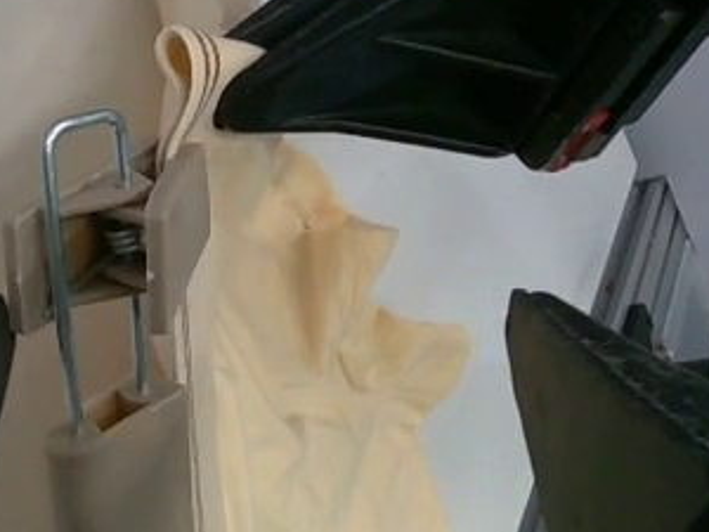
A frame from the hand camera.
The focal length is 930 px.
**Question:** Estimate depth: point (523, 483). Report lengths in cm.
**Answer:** approx. 51 cm

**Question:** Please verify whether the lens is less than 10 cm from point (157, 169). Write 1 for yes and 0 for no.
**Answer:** 0

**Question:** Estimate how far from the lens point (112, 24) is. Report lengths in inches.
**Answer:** approx. 13 in

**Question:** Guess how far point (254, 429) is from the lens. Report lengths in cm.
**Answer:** approx. 34 cm

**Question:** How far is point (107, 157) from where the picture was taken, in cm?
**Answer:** approx. 30 cm

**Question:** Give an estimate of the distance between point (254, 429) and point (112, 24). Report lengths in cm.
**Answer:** approx. 15 cm

